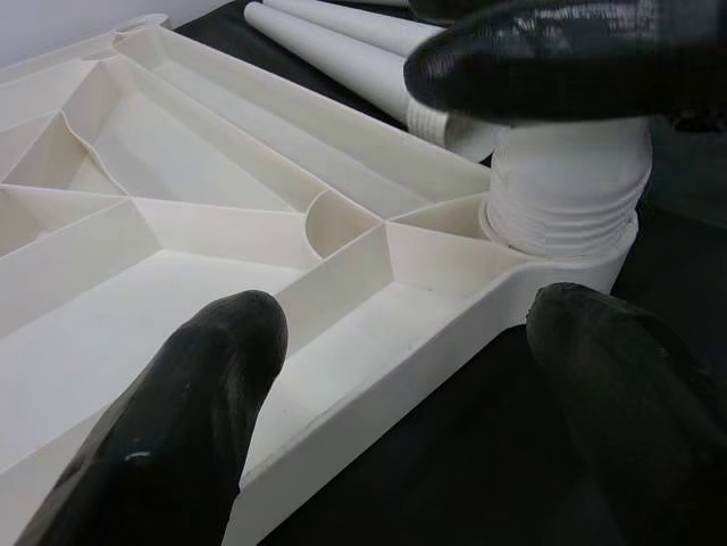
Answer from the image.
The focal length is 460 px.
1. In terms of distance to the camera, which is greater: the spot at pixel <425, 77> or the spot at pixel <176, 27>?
spot at pixel <176, 27>
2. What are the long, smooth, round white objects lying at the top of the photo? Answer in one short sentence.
They are white tubes that look like detachable legs.
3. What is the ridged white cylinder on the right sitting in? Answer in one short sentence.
It is sitting in the rounded corner of the ribbed white panel.
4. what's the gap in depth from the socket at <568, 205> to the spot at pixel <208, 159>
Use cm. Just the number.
13.4
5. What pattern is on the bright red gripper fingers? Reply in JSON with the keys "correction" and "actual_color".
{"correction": "The gripper fingers are not bright red, and they have no clear pattern.", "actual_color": "black"}
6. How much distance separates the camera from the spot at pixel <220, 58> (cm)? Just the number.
33.1
